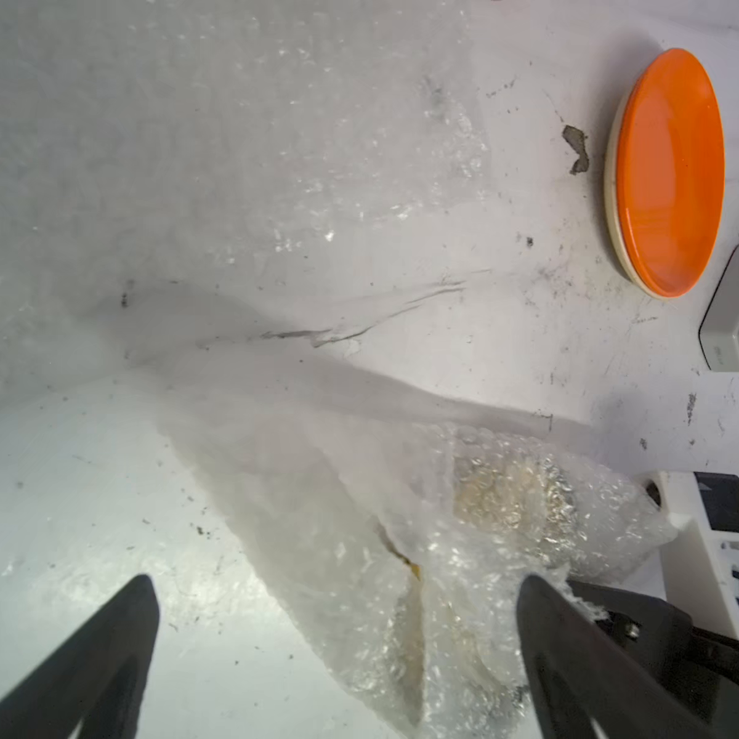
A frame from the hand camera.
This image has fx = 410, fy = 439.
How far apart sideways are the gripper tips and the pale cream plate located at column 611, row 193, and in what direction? 16.9 centimeters right or so.
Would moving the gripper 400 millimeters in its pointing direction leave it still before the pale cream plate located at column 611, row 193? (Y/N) N
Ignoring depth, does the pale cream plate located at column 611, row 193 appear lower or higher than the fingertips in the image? In the image, the pale cream plate located at column 611, row 193 appears higher than the fingertips.
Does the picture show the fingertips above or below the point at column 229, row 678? The fingertips appear above the point at column 229, row 678 in the picture.
